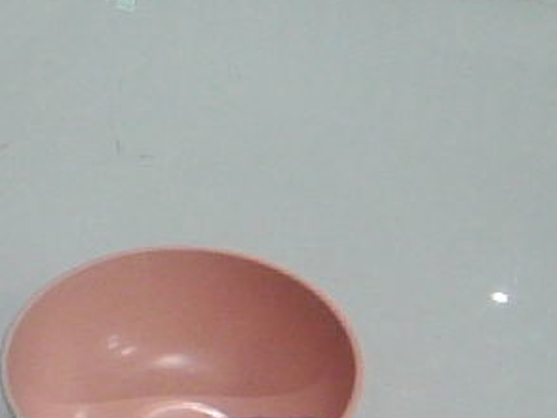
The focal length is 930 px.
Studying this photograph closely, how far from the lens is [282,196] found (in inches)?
21.64

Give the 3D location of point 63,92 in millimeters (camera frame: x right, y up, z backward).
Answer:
(-149, 82, -643)

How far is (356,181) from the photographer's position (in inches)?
22.39

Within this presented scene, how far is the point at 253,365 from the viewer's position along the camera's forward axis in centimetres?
40.1

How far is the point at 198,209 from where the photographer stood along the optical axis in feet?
1.742

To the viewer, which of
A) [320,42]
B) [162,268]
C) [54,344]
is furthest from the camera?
[320,42]

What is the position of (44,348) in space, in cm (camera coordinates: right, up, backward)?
(-9.2, -5.5, -36.2)

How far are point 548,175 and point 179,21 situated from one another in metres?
0.321

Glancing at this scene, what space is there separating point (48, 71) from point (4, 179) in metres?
0.150

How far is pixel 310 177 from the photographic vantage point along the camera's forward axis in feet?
1.862

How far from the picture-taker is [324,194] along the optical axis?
1.813ft

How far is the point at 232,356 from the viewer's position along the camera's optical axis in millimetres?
404

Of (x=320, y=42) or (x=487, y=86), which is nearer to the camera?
(x=487, y=86)

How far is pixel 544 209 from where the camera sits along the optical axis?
0.553 metres

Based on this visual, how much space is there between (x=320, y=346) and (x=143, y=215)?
0.176m

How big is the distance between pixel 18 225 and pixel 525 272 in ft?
0.891

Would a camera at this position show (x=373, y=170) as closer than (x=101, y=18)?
Yes

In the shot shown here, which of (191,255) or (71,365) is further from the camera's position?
(191,255)

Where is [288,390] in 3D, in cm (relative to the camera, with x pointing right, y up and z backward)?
(0.4, -7.6, -39.2)

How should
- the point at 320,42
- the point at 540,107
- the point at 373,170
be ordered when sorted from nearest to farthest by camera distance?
1. the point at 373,170
2. the point at 540,107
3. the point at 320,42

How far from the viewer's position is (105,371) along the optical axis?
38.7 cm

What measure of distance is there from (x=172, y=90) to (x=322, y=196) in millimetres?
162

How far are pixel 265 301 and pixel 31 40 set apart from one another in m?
0.398
